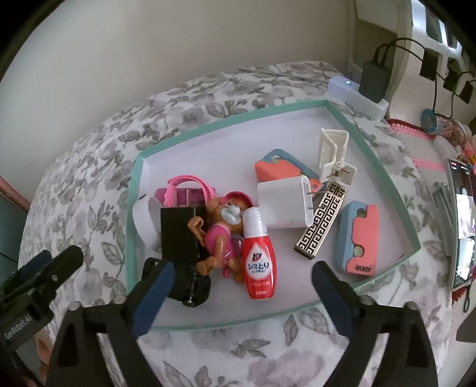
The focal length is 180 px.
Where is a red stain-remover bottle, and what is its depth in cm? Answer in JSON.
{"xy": [258, 255], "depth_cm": 13.6}
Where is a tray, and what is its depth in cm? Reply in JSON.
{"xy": [220, 152], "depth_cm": 22.9}
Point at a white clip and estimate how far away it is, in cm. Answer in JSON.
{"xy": [334, 140], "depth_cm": 15.0}
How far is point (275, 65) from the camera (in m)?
0.341
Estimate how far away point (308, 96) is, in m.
0.259
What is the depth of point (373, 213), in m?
0.140
